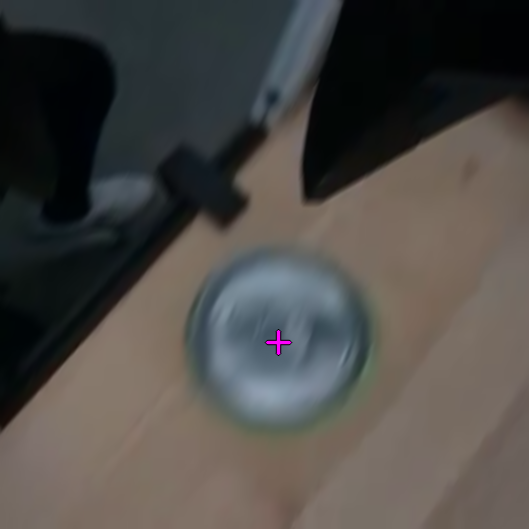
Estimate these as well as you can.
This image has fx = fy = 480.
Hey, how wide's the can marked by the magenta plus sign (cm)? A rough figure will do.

10

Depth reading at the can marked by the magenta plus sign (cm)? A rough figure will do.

27

